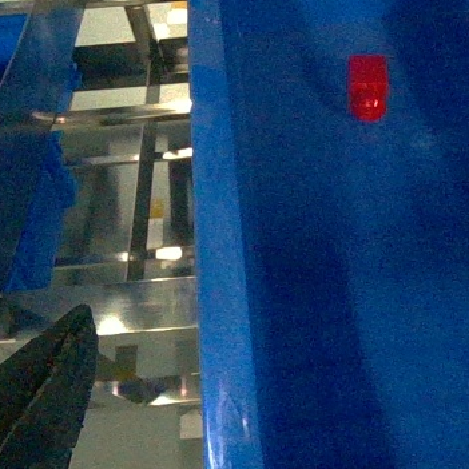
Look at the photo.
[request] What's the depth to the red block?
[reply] About 17.8 inches
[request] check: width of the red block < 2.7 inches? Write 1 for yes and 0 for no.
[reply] 1
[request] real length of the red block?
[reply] About 2.3 inches
